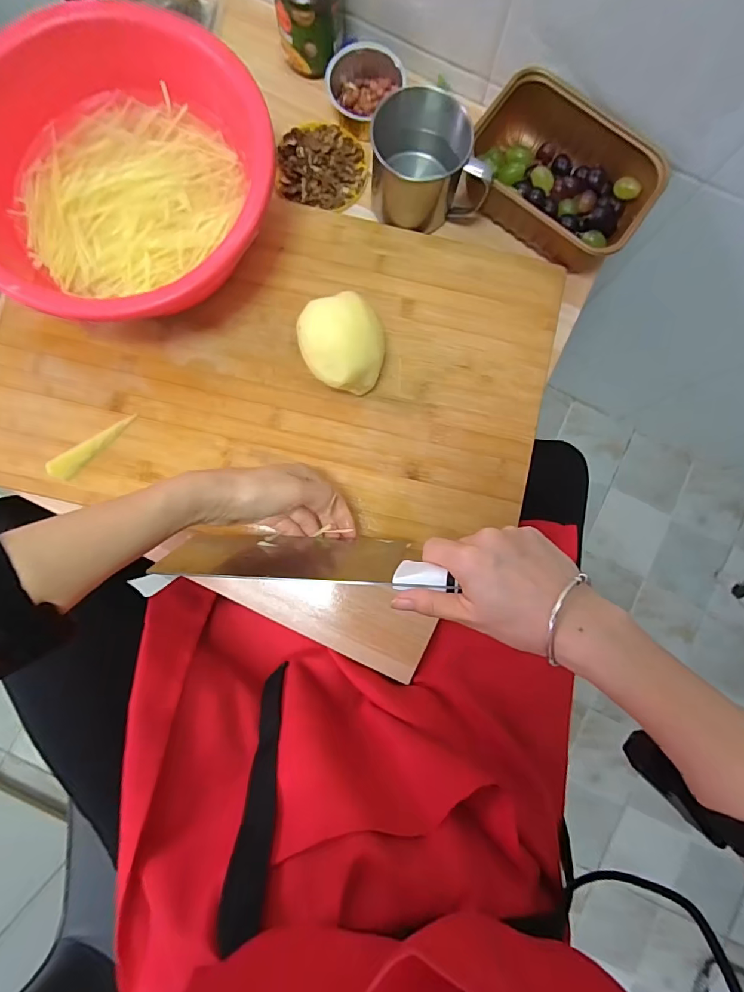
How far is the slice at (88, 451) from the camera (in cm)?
42.2
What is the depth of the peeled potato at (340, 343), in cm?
41.1
